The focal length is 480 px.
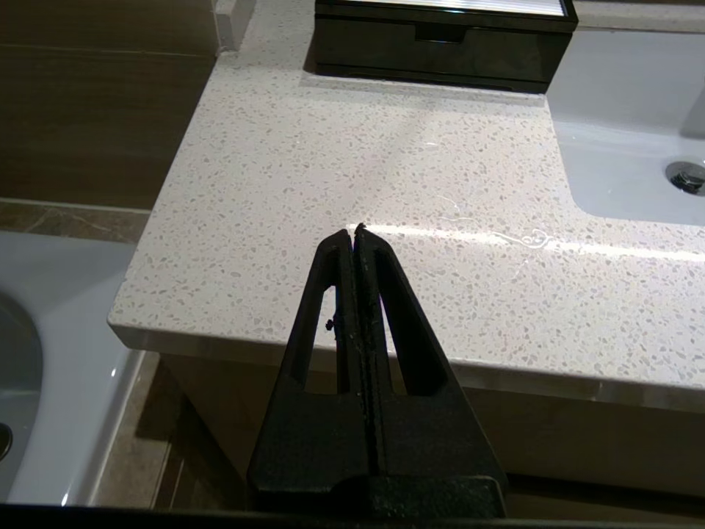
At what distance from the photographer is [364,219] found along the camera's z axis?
35.3cm

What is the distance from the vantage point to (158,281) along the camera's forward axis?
315mm

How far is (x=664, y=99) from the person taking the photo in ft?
2.012

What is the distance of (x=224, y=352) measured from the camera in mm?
305

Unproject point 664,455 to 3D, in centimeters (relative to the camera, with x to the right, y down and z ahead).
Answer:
(23.7, 14.5, 38.2)

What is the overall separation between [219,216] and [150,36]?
0.239m

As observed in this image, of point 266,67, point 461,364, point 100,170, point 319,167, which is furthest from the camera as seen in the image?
point 100,170

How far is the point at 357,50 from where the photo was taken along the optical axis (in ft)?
1.416

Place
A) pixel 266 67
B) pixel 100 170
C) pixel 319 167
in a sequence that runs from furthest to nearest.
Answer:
pixel 100 170 > pixel 266 67 > pixel 319 167

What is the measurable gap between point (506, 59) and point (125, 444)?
0.529m

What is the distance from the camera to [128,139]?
565 millimetres

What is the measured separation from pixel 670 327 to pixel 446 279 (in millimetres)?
138

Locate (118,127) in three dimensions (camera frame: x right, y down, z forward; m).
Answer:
(-0.279, -0.164, 0.551)

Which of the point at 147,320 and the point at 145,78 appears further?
the point at 145,78

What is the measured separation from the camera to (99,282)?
57.2 cm

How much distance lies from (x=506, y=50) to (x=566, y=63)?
207mm

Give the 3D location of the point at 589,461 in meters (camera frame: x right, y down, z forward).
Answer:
(0.193, 0.162, 0.408)

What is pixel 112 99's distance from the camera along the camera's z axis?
1.707 feet

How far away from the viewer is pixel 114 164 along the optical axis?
60.2 centimetres

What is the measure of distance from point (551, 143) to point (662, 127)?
330mm

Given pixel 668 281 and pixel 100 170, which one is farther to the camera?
pixel 100 170

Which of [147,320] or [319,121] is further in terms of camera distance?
[319,121]

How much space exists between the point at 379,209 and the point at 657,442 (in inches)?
10.34
